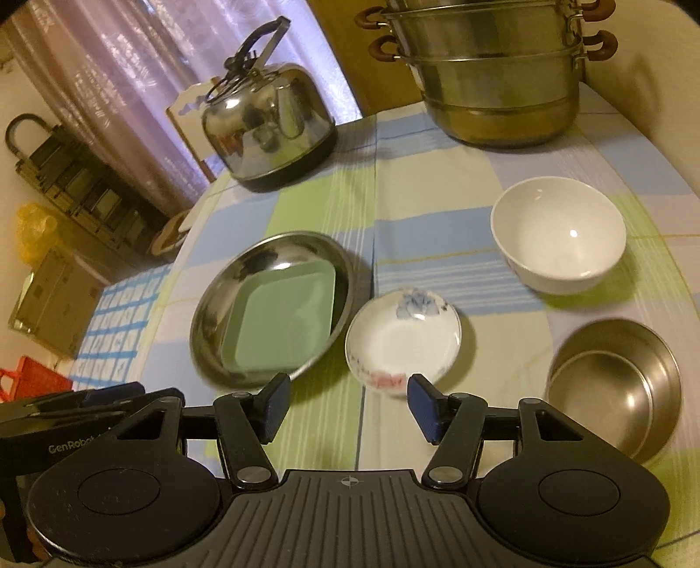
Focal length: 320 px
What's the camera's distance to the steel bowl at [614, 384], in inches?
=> 7.6 in
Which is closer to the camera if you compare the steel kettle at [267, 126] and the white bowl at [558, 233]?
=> the white bowl
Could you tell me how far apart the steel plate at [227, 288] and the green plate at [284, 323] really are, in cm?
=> 10.4 cm
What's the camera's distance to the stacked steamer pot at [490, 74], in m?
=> 0.295 m
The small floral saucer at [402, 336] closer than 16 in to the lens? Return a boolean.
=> true
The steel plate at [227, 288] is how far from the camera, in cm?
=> 40.8 cm
